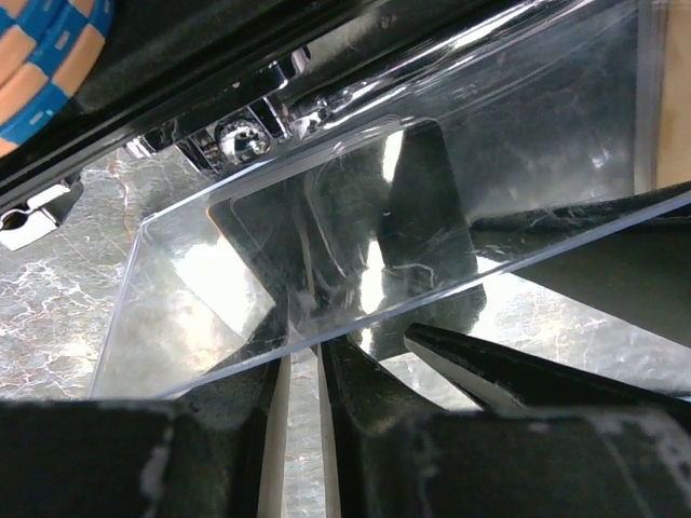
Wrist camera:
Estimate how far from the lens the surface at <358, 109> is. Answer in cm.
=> It's roughly 11.3 centimetres from the lens.
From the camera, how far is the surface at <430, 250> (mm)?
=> It's 140 millimetres away.
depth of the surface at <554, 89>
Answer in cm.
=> Depth: 12.3 centimetres.
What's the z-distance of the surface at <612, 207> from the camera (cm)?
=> Close to 10.9 centimetres.
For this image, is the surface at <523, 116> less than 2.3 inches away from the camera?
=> no
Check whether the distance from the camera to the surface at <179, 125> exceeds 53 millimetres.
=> yes
